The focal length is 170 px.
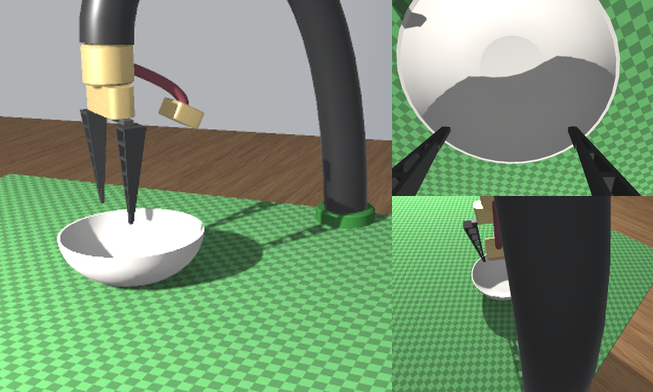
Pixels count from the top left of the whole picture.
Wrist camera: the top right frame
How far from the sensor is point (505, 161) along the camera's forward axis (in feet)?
0.642

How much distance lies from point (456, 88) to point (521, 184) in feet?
0.714

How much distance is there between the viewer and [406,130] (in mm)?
249

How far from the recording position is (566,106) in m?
0.202

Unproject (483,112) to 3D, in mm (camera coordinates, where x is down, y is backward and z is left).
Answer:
(18, -216, 51)

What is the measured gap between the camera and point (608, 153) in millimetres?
272

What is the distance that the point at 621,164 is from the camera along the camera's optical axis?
0.285 metres

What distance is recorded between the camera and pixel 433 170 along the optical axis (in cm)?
29.2

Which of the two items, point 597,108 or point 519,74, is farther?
point 519,74

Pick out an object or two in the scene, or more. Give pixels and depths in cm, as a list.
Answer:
- bowl [508,73]: 20.1 cm

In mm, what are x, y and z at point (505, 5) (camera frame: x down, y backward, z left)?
(-87, -157, 16)

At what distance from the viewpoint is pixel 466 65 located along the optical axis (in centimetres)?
19.4

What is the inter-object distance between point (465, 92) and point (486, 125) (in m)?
0.048

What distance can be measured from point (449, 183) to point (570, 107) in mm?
265

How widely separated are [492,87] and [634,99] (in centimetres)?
18.7

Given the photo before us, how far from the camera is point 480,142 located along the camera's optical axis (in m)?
0.204
